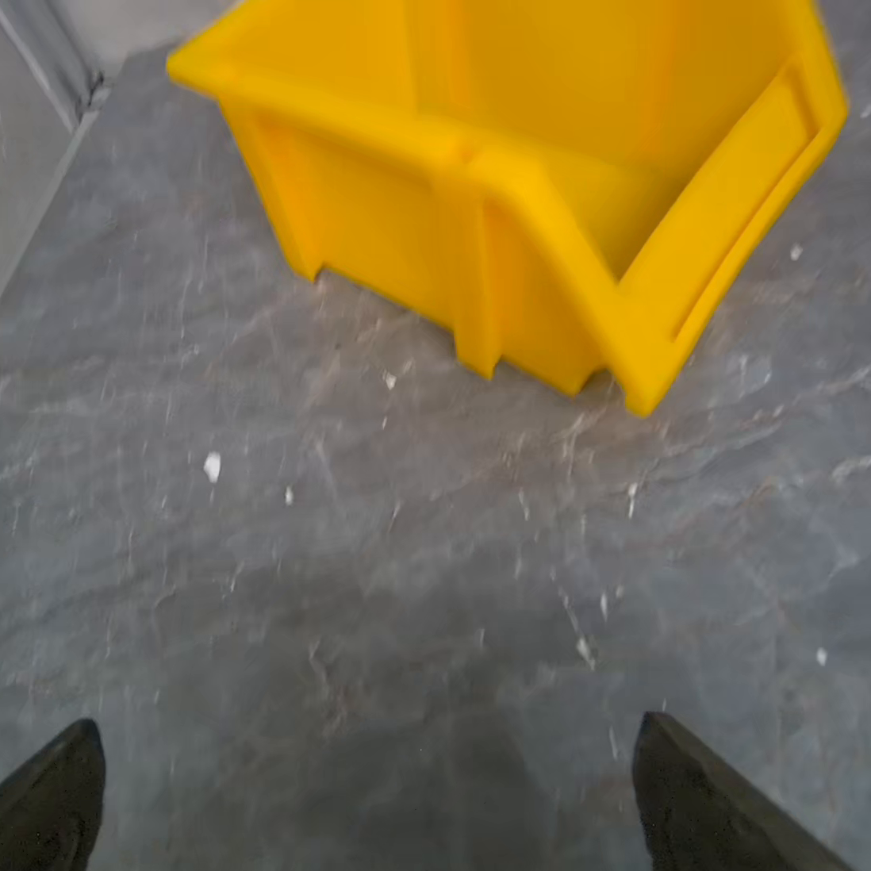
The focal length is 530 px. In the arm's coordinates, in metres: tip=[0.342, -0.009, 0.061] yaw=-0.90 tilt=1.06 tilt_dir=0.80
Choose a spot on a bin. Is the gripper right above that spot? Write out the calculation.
Bin: pixel (518, 205)
Spot straight below the gripper: (413, 786)
Offset right in the picture ≈ 0.041 m
Offset up in the picture ≈ 0.100 m
Picture right, in the arm's axes = (cos(yaw), sin(yaw)) = (cos(-0.90), sin(-0.90)) = (0.622, -0.783)
Picture up, in the arm's axes = (-sin(yaw), cos(yaw)) = (0.783, 0.622)
Move = offset right × picture right + offset up × picture up = 0.041 × (0.622, -0.783) + 0.100 × (0.783, 0.622) = (0.104, 0.030) m
Goal = tip + move = (0.342, -0.009) + (0.104, 0.030) = (0.446, 0.021) m
Distance to move = √(0.104² + 0.030²) = 0.108 m
Lined up (within 0.02 m)? 0.108 ≥ 0.02, so no
